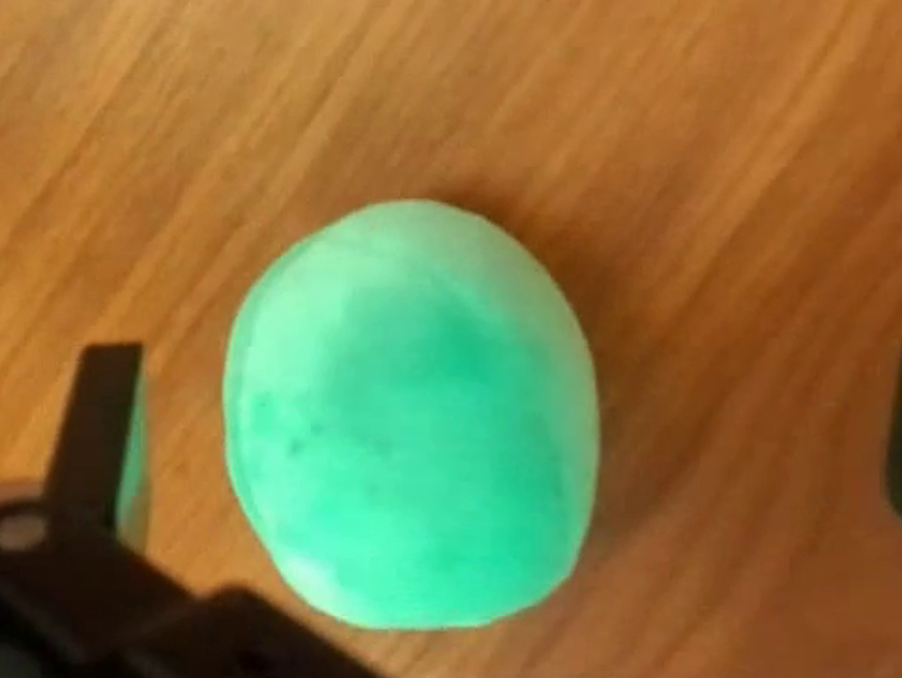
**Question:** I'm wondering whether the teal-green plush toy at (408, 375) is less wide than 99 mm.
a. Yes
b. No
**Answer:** a

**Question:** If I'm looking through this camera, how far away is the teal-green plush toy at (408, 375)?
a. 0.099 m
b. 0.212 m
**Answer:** b

